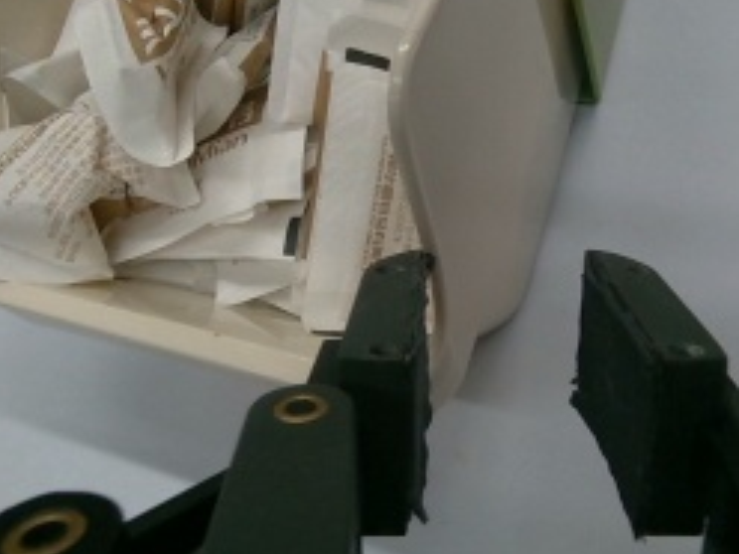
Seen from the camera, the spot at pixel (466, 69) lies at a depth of 3.8 inches.
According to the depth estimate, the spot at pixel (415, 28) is 3.1 inches from the camera.
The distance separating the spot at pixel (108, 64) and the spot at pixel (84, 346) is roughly 4.2 inches.
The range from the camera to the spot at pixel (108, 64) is 5.9 inches.
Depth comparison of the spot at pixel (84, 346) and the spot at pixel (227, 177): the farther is the spot at pixel (84, 346).
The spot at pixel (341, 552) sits 2.1 inches from the camera.
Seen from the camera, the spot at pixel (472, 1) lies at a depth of 3.7 inches.
